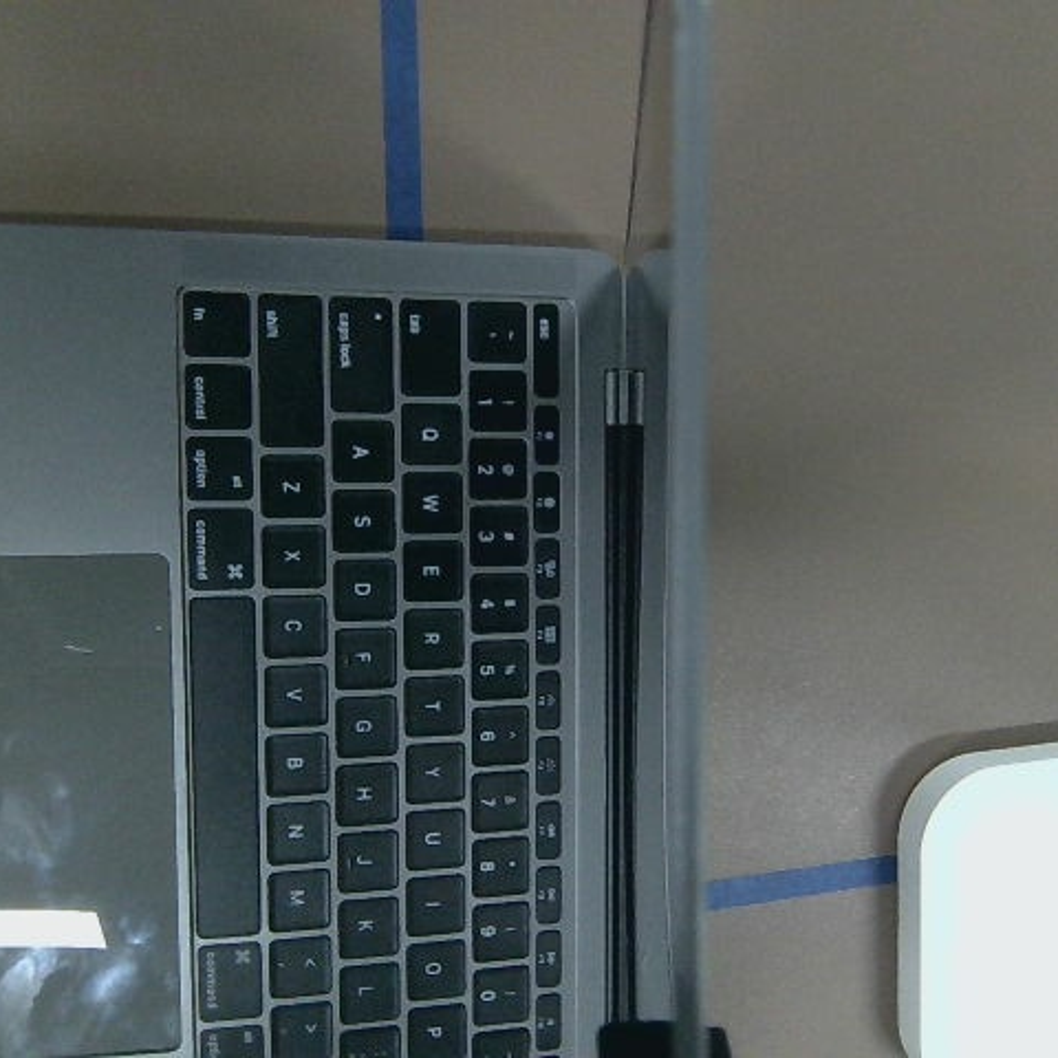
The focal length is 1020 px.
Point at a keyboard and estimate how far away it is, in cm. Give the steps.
Position in the image: (378, 578)
Edges: (188, 673), (569, 673)
Size in pixels = 569 − 188 = 381 px
Physical size ≈ 10.6 cm
Distance = focal length × physical size / size in pixels = 1020 × 10.6 / 381 = 28.4 cm
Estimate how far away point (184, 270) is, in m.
0.270
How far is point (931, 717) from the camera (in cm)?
33.7
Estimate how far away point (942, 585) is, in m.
0.334
